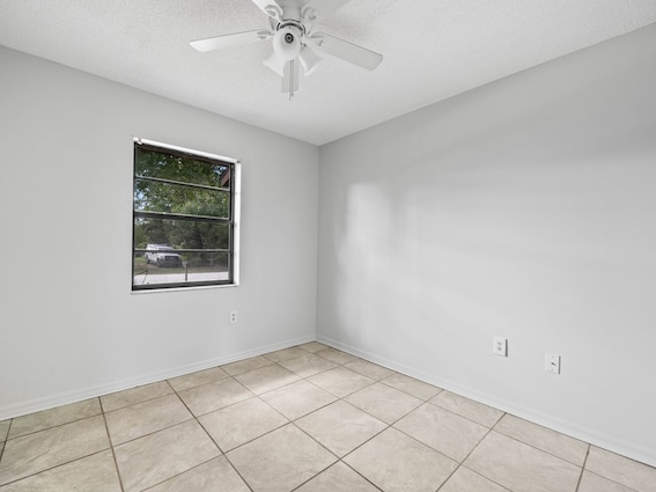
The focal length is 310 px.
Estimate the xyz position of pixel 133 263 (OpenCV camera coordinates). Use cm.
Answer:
(-163, 15, 262)

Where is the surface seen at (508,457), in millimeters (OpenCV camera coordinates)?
(1015, 1189, 1729)

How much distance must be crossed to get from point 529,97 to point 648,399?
1979 millimetres

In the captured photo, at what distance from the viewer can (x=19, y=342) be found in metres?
2.09

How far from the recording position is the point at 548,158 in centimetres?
206

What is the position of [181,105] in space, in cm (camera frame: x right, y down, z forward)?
(-130, -124, 277)

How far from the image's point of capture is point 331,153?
3703 mm

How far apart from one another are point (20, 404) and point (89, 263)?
1.00 meters

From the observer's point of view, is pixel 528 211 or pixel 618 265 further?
pixel 528 211

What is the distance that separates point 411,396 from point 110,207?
278cm

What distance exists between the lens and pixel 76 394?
2.28 meters

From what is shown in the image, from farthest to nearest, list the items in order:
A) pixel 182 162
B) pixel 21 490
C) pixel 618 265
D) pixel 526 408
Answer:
pixel 182 162 > pixel 526 408 > pixel 618 265 > pixel 21 490

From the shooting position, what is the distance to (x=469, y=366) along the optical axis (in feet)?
7.99

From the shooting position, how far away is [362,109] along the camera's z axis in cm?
286

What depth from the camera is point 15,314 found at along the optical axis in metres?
2.08

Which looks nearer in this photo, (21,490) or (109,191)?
(21,490)

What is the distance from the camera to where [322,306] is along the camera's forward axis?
3.78 m

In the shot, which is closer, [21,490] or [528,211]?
[21,490]

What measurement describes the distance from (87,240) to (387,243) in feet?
8.16

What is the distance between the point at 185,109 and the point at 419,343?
117 inches

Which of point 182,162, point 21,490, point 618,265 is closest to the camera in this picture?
point 21,490

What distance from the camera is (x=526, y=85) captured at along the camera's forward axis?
7.12 feet

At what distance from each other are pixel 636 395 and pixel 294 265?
2.93 metres
